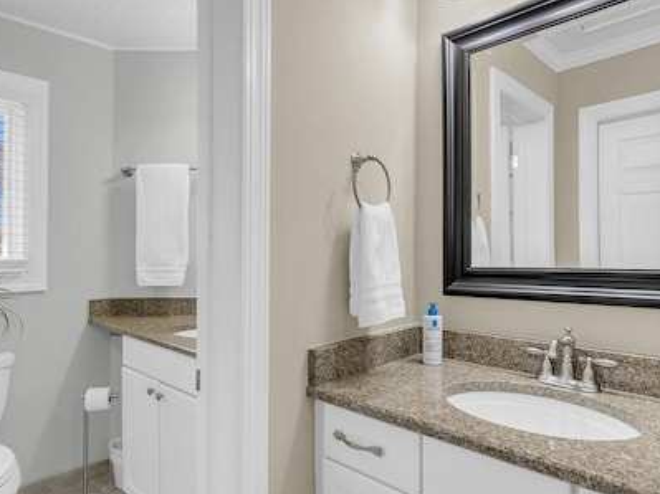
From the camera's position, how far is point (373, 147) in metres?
1.54

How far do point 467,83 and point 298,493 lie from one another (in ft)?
4.60

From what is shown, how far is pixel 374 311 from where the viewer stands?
1.37 meters

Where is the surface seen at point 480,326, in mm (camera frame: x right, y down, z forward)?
(504, 268, 1603)

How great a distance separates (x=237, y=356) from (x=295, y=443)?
322mm

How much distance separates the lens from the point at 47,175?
2.30 m

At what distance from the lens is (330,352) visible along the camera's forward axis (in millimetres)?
1348

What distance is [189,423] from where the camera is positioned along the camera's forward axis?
168cm

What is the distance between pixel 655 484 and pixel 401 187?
1.10 meters

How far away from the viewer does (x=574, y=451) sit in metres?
0.91

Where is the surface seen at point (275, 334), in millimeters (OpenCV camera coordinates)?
(-148, 231, 1219)

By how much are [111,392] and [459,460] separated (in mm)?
2074

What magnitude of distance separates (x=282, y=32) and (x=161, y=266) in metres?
1.65

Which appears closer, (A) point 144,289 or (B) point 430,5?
(B) point 430,5

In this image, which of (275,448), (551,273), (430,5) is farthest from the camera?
(430,5)

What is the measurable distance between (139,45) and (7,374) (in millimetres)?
1837

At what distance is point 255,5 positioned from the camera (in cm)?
115

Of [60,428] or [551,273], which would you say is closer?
[551,273]

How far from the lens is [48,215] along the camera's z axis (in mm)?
2308

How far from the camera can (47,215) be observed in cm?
230

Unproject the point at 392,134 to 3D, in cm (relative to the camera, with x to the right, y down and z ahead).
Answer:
(21, -39, 163)

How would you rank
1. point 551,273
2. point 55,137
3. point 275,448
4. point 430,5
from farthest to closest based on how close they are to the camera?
point 55,137 > point 430,5 > point 551,273 > point 275,448

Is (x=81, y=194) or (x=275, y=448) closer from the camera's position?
(x=275, y=448)
